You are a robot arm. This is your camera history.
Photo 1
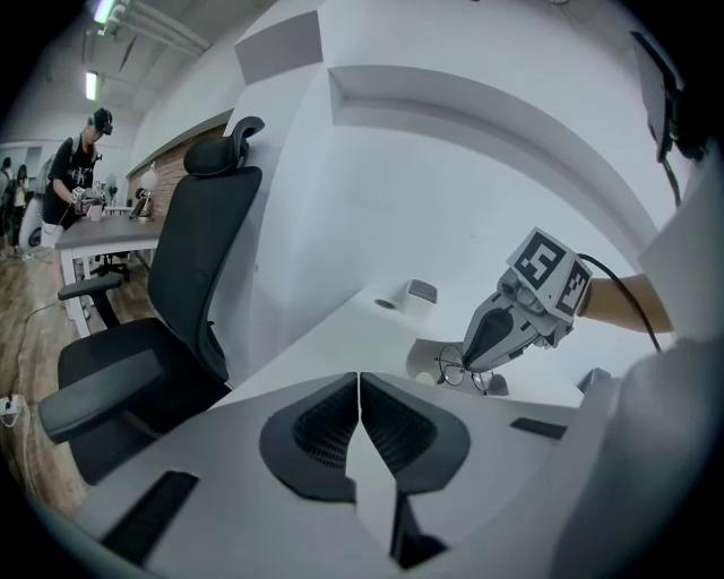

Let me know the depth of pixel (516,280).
The depth is 0.169 meters.
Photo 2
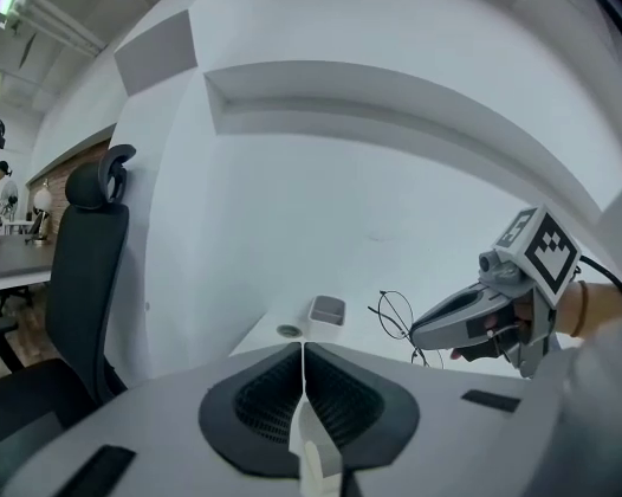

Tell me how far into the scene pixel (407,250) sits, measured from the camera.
Pixel (407,250) sits about 0.495 meters away.
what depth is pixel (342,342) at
Roughly 0.421 meters.
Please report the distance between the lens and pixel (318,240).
That's 0.515 meters.
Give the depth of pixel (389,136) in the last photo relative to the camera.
Close to 0.487 meters.
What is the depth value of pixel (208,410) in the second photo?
0.038 meters or so.
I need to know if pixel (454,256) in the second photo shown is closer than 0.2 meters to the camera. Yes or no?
no
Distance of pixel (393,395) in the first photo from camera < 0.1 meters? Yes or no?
yes
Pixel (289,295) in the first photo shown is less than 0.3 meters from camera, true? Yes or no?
no
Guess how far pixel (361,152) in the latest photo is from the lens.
I'd say 0.496 meters.
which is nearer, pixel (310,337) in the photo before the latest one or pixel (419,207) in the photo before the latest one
I'd say pixel (310,337) in the photo before the latest one.
